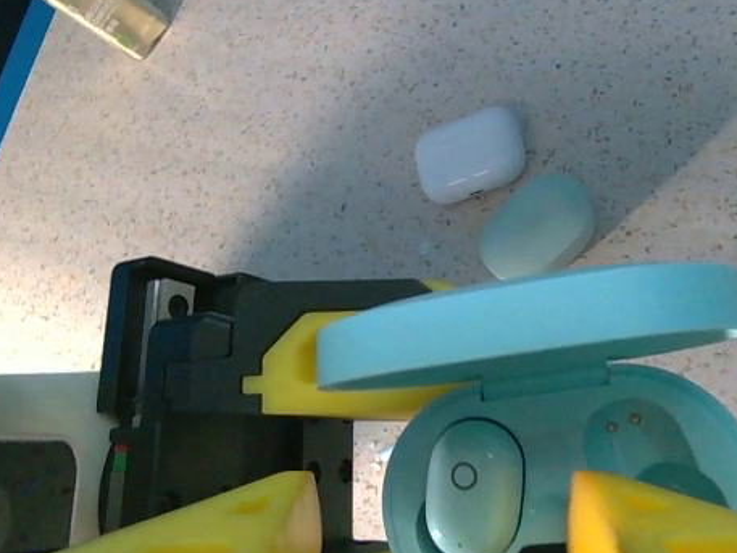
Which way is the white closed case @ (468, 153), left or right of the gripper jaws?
Right, judging by the image.
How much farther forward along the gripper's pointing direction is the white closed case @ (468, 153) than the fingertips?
Around 25.8cm to go.
